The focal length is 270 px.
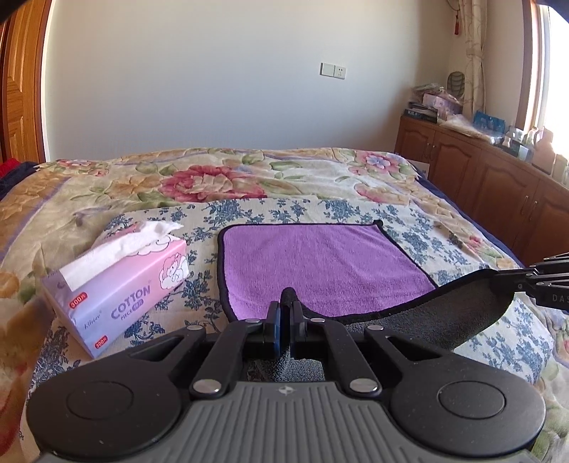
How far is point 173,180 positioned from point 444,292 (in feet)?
2.15

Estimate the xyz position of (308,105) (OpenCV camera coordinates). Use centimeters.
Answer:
(13.3, -90.1, 152.0)

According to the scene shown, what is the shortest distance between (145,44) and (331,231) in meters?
1.59

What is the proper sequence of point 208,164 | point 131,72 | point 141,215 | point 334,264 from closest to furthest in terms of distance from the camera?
point 334,264 → point 141,215 → point 208,164 → point 131,72

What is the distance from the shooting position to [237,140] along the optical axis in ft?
5.08

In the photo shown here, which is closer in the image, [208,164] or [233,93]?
[208,164]

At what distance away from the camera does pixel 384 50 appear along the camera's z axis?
136.7 cm

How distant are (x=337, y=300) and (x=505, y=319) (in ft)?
0.89

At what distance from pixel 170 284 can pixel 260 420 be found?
10.02 inches

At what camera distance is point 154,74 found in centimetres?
117.2

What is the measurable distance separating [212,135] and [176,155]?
0.82m

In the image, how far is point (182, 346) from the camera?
0.08m

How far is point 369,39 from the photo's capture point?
4.310 ft

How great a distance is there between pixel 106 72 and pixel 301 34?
122.3 cm

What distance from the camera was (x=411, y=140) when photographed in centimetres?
162.0

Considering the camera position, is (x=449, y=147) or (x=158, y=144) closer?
(x=449, y=147)

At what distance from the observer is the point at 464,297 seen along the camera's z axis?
207mm

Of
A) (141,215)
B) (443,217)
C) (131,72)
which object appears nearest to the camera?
(141,215)

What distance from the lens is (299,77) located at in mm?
1403

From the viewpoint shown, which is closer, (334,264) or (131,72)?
(334,264)

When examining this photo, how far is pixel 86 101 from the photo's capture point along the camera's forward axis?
3.622 ft

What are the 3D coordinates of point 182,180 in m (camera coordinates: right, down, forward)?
(-0.276, -0.175, 0.644)

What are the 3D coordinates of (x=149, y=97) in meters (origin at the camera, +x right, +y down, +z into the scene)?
(-0.831, -0.894, 1.245)
